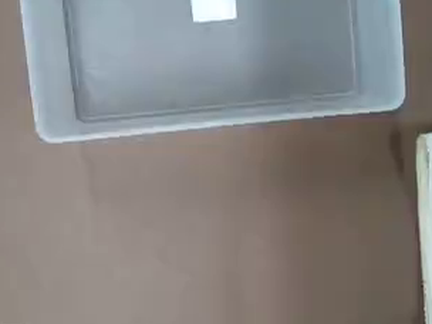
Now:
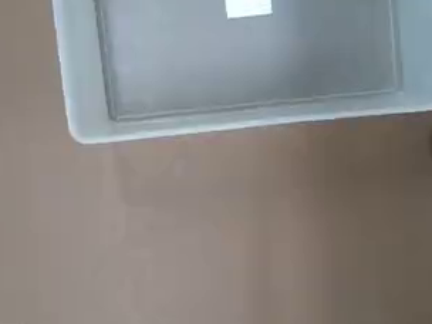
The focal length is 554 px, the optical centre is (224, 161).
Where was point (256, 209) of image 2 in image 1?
[222, 208]
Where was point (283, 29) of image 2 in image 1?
[247, 33]
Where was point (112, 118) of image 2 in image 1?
[80, 119]
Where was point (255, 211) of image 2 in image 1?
[221, 209]
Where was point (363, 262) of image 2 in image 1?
[326, 258]
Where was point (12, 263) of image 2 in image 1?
out of view
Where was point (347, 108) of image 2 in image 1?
[309, 108]
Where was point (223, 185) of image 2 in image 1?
[190, 184]
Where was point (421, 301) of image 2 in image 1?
[382, 296]
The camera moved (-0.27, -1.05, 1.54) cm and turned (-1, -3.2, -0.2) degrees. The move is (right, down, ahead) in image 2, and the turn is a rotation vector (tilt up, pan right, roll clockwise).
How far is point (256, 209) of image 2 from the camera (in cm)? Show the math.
In image 1: (222, 208)
Lens distortion: small
With the camera's turn undone = (222, 208) rotated by (1, 3.2, 0.2) degrees = (253, 198)
Disparity in y = 198 - 209 = -11 px
Pixels from centre = 198 - 161 = 37 px
Depth = (focal length * move down - pixels from centre * move ahead) / disparity = (554 * (-1.05) - 37 * 1.54) / (-11) = (-581.7 - 56.98) / (-11) = -638.68 / (-11) = 58.1 cm
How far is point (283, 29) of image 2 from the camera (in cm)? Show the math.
In image 1: (247, 33)
Lens distortion: small
With the camera's turn undone = (247, 33) rotated by (1, 3.2, 0.2) degrees = (279, 22)
Disparity in y = 22 - 29 = -7 px, too small to triangulate
Depth: about 55.8 cm
